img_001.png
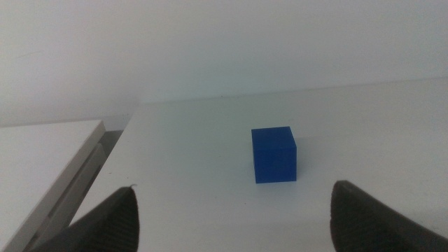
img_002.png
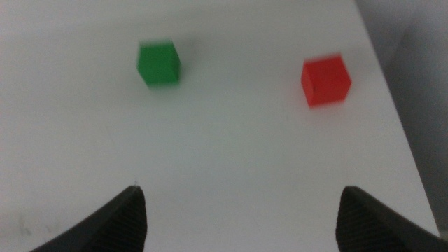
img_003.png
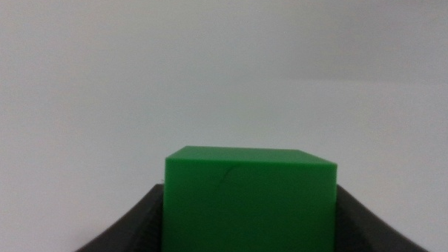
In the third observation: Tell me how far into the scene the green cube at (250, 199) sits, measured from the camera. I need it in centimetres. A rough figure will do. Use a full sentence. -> Relative to the camera, the green cube at (250, 199) sits at a depth of 10 cm.
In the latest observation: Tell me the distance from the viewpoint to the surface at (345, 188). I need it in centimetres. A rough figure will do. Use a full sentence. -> From where the picture was taken, the surface at (345, 188) is about 26 cm away.
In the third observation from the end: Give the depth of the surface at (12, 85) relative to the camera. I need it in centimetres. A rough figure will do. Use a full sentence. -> In camera coordinates, the surface at (12, 85) has a depth of 64 cm.
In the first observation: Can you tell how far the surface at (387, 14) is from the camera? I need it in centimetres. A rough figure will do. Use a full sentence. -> The surface at (387, 14) lies at roughly 55 cm from the camera.
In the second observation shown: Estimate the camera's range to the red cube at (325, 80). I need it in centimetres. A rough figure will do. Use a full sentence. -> The camera sees the red cube at (325, 80) at a depth of 43 cm.
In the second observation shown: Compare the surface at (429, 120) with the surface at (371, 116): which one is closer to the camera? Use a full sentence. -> Comparing the surface at (429, 120) with the surface at (371, 116), the nearer to the camera is the surface at (371, 116).
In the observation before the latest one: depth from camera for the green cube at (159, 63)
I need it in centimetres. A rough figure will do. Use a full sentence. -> Seen from the camera, the green cube at (159, 63) lies at a depth of 48 cm.
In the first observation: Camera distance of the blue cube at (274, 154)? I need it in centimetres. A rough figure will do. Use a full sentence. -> From the lens, the blue cube at (274, 154) is about 37 cm away.
